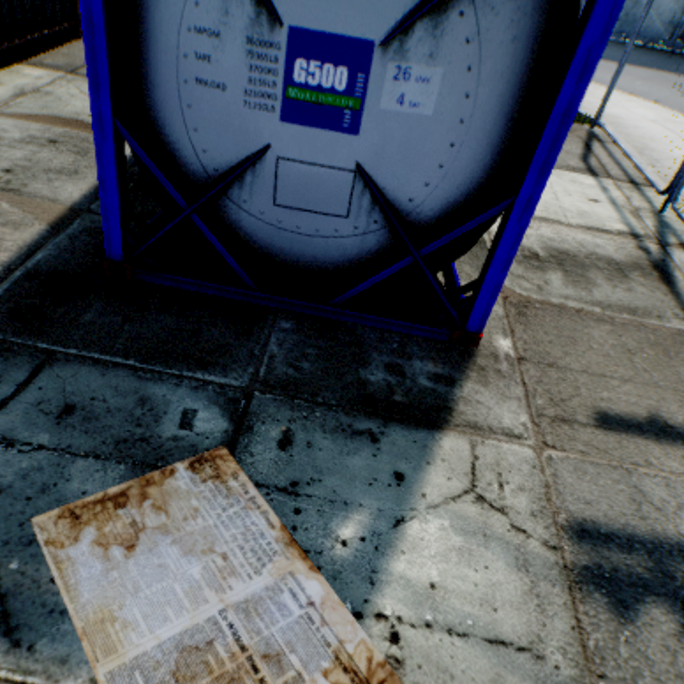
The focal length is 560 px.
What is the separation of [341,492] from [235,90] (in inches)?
98.8

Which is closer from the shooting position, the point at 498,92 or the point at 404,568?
the point at 404,568

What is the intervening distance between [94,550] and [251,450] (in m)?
1.01

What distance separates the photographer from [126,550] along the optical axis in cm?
251

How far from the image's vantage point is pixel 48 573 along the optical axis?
7.69 feet

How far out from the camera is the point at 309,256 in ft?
14.3

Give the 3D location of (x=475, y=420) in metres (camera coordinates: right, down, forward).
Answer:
(0.87, 0.54, 3.78)

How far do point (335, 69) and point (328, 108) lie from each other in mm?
209

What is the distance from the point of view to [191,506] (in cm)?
279

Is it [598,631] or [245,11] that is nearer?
[598,631]

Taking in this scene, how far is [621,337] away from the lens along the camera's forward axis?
198 inches

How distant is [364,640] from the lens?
7.85 ft

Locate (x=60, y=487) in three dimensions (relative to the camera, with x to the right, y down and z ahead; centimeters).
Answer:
(-145, 75, 273)

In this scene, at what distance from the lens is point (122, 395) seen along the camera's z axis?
335 cm

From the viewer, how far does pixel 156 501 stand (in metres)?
2.77

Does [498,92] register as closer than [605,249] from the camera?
Yes

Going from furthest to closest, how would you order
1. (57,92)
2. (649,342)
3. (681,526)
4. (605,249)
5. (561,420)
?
(57,92) > (605,249) > (649,342) > (561,420) > (681,526)

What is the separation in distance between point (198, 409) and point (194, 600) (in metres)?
1.26

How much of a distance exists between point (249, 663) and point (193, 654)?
0.79 feet

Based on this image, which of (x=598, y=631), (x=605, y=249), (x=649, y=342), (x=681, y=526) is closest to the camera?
(x=598, y=631)

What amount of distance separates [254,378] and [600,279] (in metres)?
3.89

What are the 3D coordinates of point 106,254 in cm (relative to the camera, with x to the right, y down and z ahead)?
(-182, -65, 431)

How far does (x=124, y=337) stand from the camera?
3802 mm
